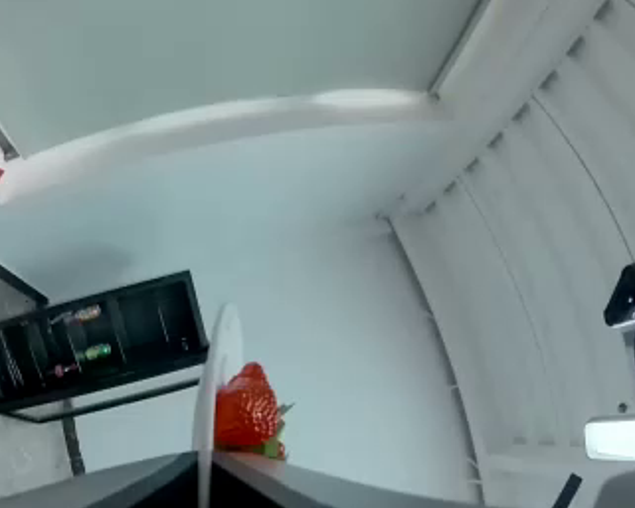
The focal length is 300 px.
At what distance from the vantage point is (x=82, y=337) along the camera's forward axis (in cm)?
111.2

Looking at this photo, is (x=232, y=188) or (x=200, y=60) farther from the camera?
(x=232, y=188)

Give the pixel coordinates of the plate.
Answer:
(206,398)

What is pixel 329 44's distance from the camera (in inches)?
42.04

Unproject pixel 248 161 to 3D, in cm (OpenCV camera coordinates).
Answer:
(-27.7, -40.4, 126.2)

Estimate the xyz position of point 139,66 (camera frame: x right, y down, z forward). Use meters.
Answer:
(-0.532, -0.666, 0.826)

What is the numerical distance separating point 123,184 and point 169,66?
49.6 centimetres

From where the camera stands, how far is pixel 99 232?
3.968 feet

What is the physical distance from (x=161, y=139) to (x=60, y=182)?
43.6 centimetres

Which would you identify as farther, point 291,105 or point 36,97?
point 291,105

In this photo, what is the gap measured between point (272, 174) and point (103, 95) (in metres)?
0.79

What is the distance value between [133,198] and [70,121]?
16.44 inches

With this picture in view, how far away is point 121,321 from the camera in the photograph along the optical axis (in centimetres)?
120.2

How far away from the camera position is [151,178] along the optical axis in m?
1.09

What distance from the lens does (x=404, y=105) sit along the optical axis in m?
1.45

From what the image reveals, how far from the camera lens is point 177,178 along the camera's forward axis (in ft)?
3.83

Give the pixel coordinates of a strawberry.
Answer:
(248, 406)

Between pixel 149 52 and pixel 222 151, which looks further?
pixel 222 151

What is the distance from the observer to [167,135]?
1.05 metres
